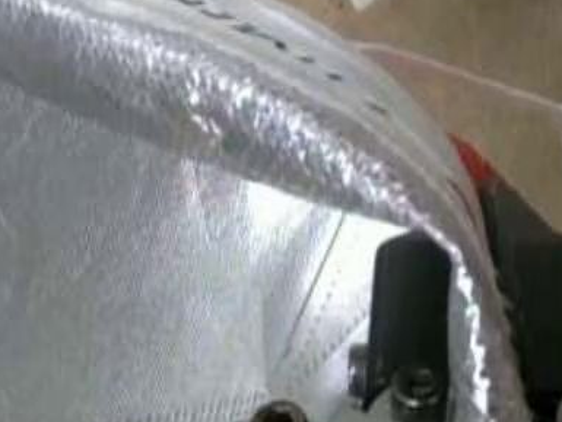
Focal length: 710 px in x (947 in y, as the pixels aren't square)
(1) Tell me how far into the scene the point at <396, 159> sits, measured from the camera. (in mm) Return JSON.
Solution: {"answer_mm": 121}
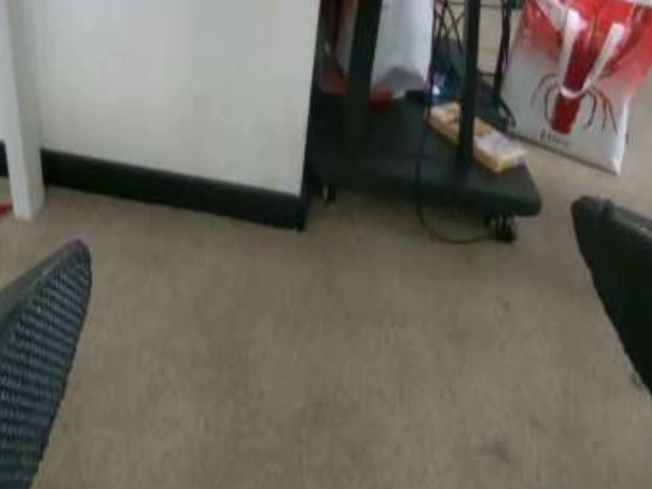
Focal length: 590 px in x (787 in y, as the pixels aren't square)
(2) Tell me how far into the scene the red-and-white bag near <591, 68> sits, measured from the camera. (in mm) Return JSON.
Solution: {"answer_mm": 1247}
